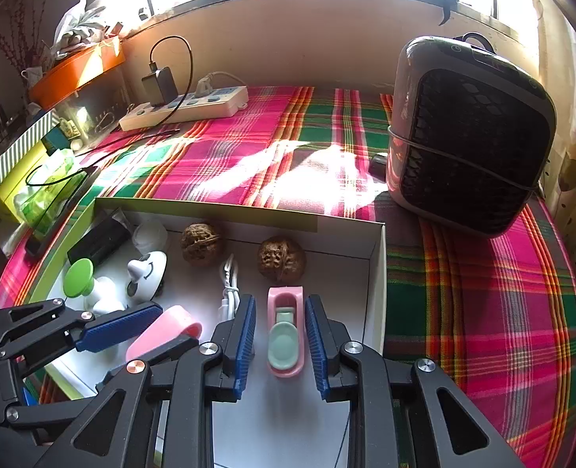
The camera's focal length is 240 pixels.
| which farther the point at (280,335) or the point at (425,418) | the point at (280,335) |
| dist the point at (280,335) to the point at (448,152) | 14 cm |
| range to the point at (448,152) | 12 cm |
| camera depth of the point at (150,114) | 33 cm |
| the point at (367,95) or the point at (434,87) farther away | the point at (367,95) |
| camera depth of the point at (93,194) | 24 cm |
